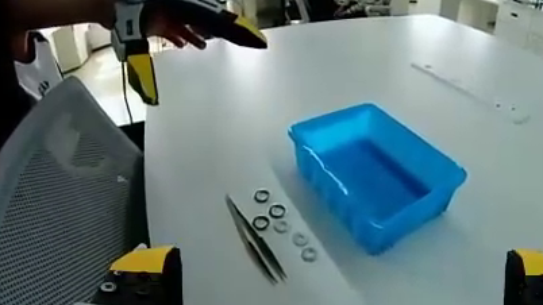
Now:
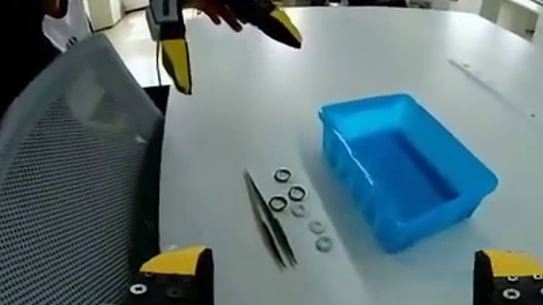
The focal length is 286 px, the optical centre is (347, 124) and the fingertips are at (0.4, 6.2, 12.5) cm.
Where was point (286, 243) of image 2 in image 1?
[274, 259]
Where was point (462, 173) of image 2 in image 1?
[432, 171]
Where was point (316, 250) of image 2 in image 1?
[303, 261]
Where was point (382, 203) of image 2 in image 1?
[359, 209]
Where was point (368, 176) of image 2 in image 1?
[341, 185]
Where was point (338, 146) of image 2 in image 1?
[311, 161]
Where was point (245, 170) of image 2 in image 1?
[226, 196]
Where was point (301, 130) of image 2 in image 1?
[274, 150]
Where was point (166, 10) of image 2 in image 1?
[130, 30]
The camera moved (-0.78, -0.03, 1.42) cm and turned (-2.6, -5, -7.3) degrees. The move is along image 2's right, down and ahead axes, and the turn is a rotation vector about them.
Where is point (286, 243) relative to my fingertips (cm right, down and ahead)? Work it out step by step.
Same point in image 1: (274, 259)
Lens distortion: too large to triangulate
Depth ≈ 22.8 cm
Right of the camera ≈ -5.3 cm
Down from the camera ≈ 10.3 cm
Offset = (right, down, depth) - fingertips = (-5.3, 10.3, 22.8) - (0.4, 6.2, 12.5) = (-5.7, 4.1, 10.3) cm
Between the fingers? no
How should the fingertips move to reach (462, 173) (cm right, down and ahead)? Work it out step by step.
Same point in image 1: (432, 171)
Lens distortion: small
With the camera's turn undone = (432, 171) rotated by (2.6, 5, 7.3) degrees = (453, 171)
Shift in x = 453 - 462 = -9 px, too small to triangulate
Depth ≈ 27.8 cm
Right of the camera ≈ 12.0 cm
Down from the camera ≈ 5.1 cm
Offset = (right, down, depth) - fingertips = (12.0, 5.1, 27.8) - (0.4, 6.2, 12.5) = (11.6, -1.1, 15.3) cm
Between the fingers? no
